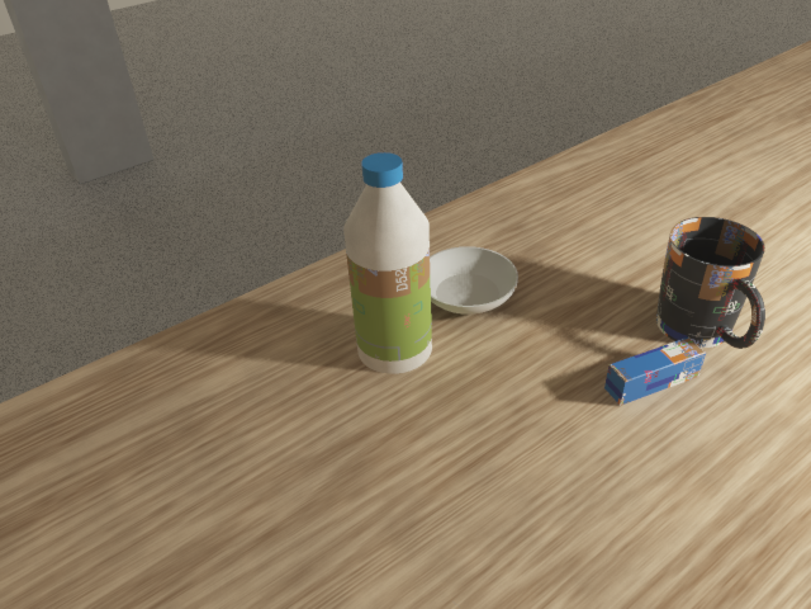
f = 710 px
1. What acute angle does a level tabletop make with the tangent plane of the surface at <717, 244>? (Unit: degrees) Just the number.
88
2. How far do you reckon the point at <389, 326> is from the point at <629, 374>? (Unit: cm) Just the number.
19.5
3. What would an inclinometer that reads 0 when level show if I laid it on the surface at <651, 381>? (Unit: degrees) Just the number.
90
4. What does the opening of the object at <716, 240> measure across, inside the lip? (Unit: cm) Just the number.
7.1
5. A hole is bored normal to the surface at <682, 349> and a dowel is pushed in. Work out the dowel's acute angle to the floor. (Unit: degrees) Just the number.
90
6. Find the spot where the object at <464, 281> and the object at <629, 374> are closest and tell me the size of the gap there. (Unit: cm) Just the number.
11.7
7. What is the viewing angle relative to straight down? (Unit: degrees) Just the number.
51
